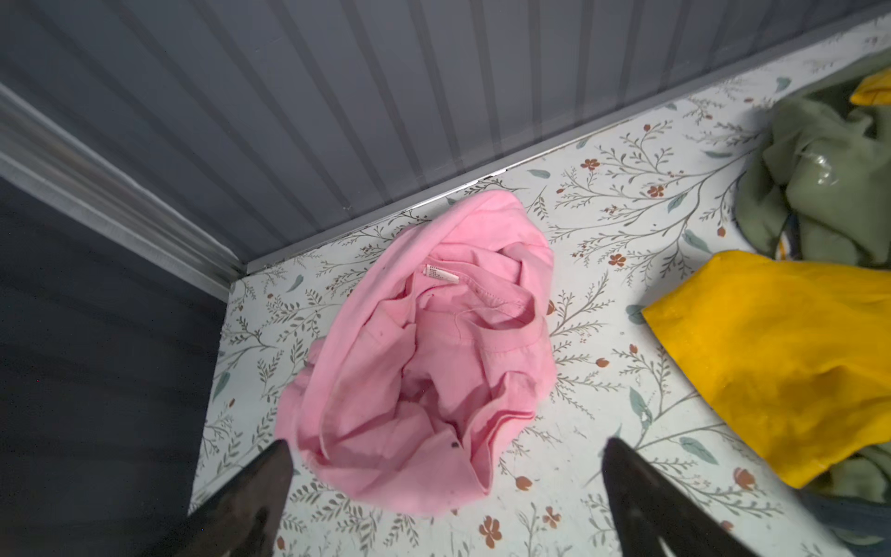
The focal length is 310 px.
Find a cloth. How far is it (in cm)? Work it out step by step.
Position in the image: (428, 376)
Opposite edges: (351, 497), (526, 217)
Apparent size = √((526 − 351)² + (497 − 217)²) = 330 px
Actual size ≈ 24.3 cm
Depth = focal length × actual size ÷ apparent size = 310 × 24.3 ÷ 330 = 22.8 cm
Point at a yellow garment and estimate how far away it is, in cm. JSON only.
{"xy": [775, 333], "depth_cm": 21.0}
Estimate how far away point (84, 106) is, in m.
0.295
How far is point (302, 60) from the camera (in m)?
0.305
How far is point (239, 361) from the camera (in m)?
0.370
